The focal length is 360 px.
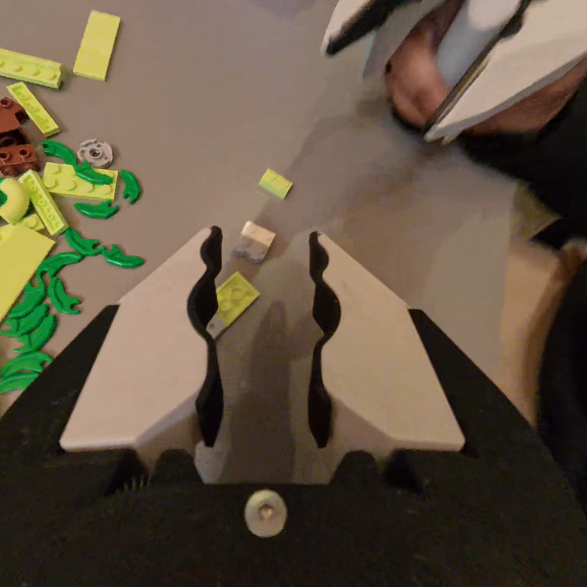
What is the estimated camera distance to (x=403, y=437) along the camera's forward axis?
2.65 inches

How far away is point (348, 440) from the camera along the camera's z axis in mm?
73

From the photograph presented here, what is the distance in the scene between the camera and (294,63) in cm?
23.0

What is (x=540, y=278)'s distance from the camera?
0.274 metres

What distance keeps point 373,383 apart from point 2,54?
0.755 feet

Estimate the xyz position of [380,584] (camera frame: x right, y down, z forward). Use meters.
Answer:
(0.010, 0.035, 0.047)

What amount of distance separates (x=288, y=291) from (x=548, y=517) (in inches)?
5.34

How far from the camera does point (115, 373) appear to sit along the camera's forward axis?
7.5 centimetres

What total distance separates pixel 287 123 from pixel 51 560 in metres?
0.220

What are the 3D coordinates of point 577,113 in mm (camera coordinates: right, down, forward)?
(176, -114, 227)

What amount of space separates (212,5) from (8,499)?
283 millimetres

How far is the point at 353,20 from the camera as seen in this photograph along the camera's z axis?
0.102m

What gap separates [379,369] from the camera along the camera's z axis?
8.0 centimetres

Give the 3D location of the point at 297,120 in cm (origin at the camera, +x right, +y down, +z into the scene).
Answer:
(0.2, -11.0, 21.7)

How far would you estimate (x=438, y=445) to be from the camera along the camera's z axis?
0.067 m

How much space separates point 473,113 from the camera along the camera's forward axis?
4.09 inches

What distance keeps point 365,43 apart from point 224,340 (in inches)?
9.55
